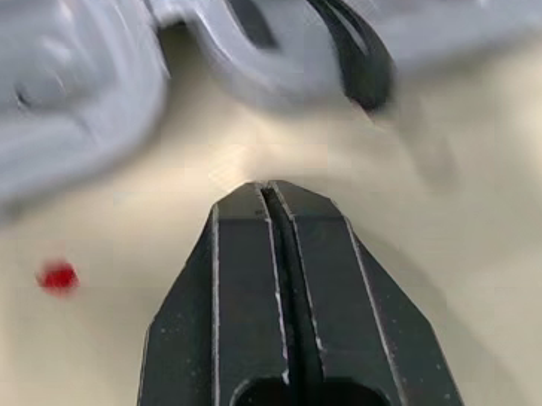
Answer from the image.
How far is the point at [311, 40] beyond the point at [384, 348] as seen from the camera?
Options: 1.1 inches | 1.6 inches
1.6 inches
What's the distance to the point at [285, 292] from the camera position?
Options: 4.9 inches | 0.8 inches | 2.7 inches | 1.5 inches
2.7 inches
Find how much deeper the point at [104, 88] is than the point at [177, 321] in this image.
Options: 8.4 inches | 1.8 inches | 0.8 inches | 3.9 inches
0.8 inches
